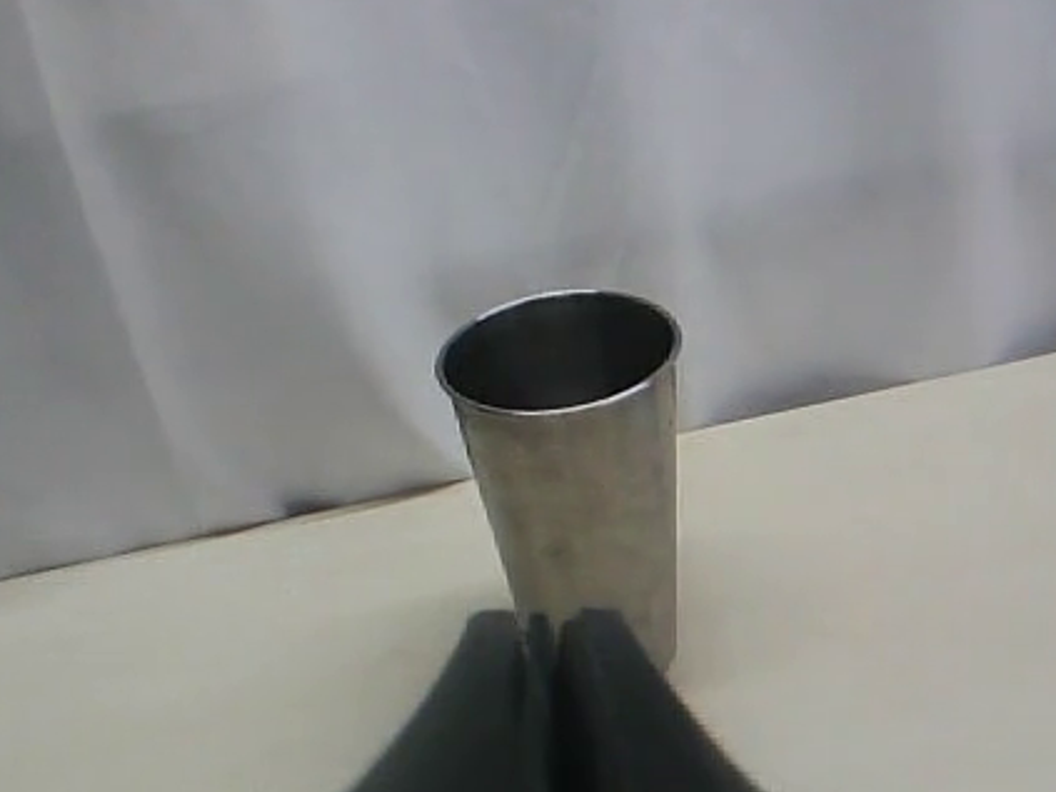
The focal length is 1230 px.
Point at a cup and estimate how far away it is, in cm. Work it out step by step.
Location: (570, 473)
Edges: (476, 477), (676, 480)
Size in the image = √((676 - 476)² + (480 - 477)²) = 200 px
True size ≈ 7.6 cm
Distance = focal length × true size / size in the image = 1230 × 7.6 / 200 = 46.7 cm
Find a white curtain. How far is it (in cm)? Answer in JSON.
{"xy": [523, 111], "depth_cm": 55.6}
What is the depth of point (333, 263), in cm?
57.3
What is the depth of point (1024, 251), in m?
0.643
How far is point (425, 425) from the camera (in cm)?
63.2
